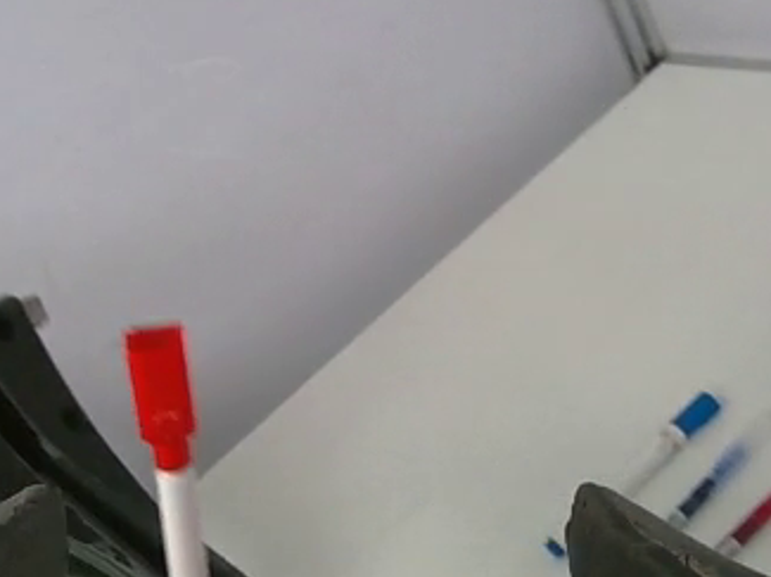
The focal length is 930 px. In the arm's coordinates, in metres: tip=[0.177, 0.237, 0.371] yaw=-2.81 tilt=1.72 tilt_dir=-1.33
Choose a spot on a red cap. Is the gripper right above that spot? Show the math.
Red cap: pixel (155, 350)
Spot straight below the gripper: below the picture
Error right in the picture ~ -0.036 m
Error up in the picture ~ 0.054 m
Picture right, in the arm's axes = (cos(yaw), sin(yaw)) = (cos(-2.81), sin(-2.81)) = (-0.946, -0.326)
Picture up, in the arm's axes = (-sin(yaw), cos(yaw)) = (0.326, -0.946)
Move = error right * picture right + error up * picture up = -0.036 * (-0.946, -0.326) + 0.054 * (0.326, -0.946) = (0.052, -0.039) m
Target = tip + move = (0.177, 0.237) + (0.052, -0.039) = (0.229, 0.198) m
Length of the move = sqrt(0.052**2 + (-0.039)**2) = 0.065 m
Lined up (within 0.02 m)? 0.065 >= 0.02, so no
